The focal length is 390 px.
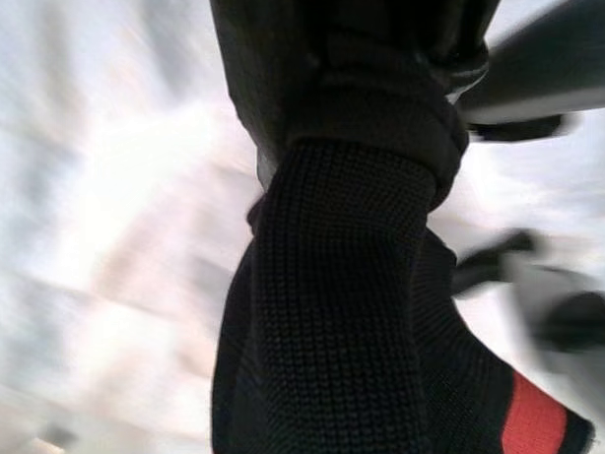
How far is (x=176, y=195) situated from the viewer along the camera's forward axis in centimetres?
70.2

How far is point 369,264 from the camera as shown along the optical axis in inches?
2.37

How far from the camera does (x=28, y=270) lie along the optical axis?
2.518 feet

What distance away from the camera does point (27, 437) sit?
0.83 meters

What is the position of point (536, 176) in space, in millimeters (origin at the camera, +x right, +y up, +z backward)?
(381, 82, -641)

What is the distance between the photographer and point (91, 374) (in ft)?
2.61

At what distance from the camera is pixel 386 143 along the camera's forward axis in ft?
0.20

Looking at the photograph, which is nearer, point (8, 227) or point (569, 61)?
point (569, 61)

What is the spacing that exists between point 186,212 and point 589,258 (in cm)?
69.9

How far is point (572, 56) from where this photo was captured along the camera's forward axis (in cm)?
23.7

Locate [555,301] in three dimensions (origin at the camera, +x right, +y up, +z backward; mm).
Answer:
(242, -72, -375)

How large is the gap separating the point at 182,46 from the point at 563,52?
0.58 m

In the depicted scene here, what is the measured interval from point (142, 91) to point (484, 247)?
2.089ft

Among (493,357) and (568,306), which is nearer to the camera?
(493,357)

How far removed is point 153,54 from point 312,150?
2.329 ft

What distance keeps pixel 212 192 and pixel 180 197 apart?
0.192 ft

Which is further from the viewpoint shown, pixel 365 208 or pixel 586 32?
pixel 586 32

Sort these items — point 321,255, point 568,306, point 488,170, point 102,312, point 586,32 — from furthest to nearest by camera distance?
point 102,312 → point 488,170 → point 568,306 → point 586,32 → point 321,255

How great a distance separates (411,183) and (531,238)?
688mm

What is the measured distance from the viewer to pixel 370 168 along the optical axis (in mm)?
60

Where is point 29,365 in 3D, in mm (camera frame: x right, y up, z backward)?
(-568, -289, -801)

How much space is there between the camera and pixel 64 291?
2.517 feet

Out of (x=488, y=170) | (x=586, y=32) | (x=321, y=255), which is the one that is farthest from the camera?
(x=488, y=170)
